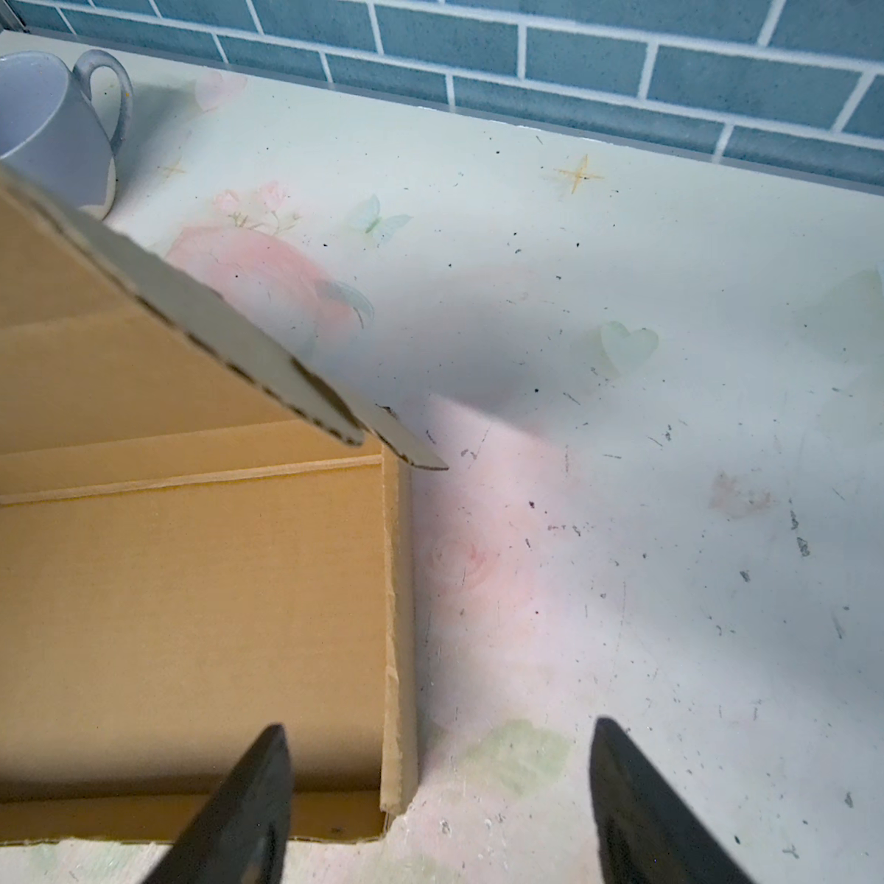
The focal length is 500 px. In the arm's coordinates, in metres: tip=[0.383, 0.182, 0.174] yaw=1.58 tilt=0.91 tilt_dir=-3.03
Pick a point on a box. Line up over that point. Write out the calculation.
Box: at (127, 584)
Going straight down, the gripper lands at: (473, 720)
Gap right in the picture: about -0.198 m
Gap up in the picture: about 0.065 m
Picture right, in the arm's axes = (cos(yaw), sin(yaw)) = (cos(1.58), sin(1.58)) = (-0.009, 1.000)
Picture up, in the arm's axes = (-sin(yaw), cos(yaw)) = (-1.000, -0.009)
Move = gap right * picture right + gap up * picture up = -0.198 * (-0.009, 1.000) + 0.065 * (-1.000, -0.009) = (-0.063, -0.199) m
Goal = tip + move = (0.383, 0.182) + (-0.063, -0.199) = (0.320, -0.017) m
Length of the move = sqrt((-0.063)^2 + (-0.199)^2) = 0.209 m
Lined up to begin with (within 0.02 m)? 0.209 >= 0.02, so no
